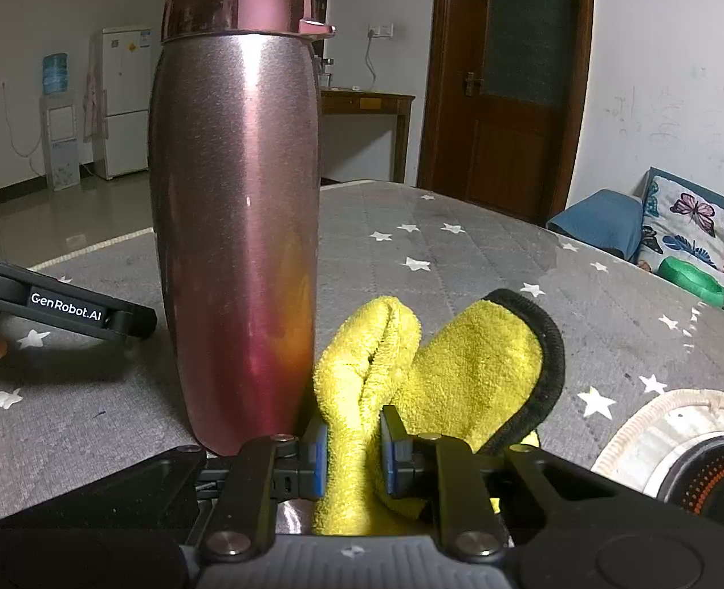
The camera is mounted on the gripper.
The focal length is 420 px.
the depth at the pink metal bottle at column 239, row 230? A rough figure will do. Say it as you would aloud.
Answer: Twelve centimetres
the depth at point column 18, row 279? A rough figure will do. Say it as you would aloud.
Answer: Thirteen centimetres
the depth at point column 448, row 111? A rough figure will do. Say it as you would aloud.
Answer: Two hundred twenty-seven centimetres
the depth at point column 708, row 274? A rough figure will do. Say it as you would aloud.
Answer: One hundred twelve centimetres
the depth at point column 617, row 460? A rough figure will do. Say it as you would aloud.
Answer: Seventeen centimetres
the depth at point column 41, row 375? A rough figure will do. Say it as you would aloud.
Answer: Nineteen centimetres
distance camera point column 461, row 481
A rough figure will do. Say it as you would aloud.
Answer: Seven centimetres
